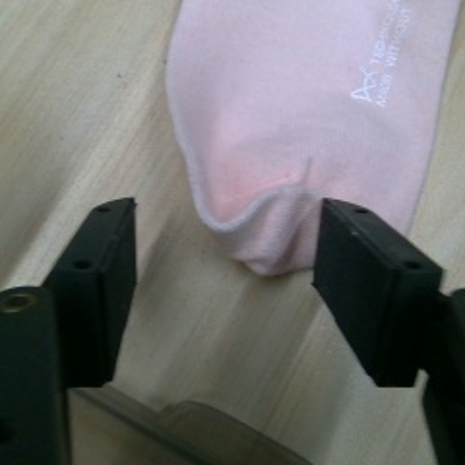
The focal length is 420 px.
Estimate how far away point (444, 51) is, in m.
0.127
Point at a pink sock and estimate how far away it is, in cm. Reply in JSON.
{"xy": [303, 80], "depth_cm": 12.3}
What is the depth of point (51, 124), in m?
0.122
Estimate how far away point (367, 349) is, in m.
0.077
